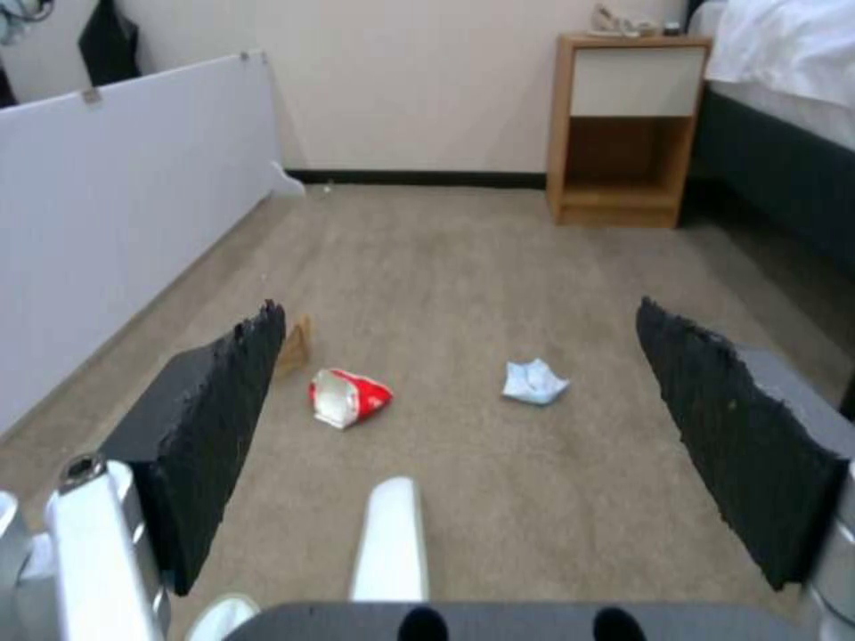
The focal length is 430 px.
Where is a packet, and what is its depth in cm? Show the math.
Location: (347, 397)
Endpoints: (309, 388), (377, 411)
Apparent size = √((377 − 309)² + (411 − 388)²) = 72 px
Actual size ≈ 14.4 cm
Distance = focal length × actual size ÷ apparent size = 430 × 14.4 ÷ 72 = 86.0 cm
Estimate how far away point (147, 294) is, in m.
1.126
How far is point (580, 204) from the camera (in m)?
1.467
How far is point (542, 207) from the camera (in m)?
1.607
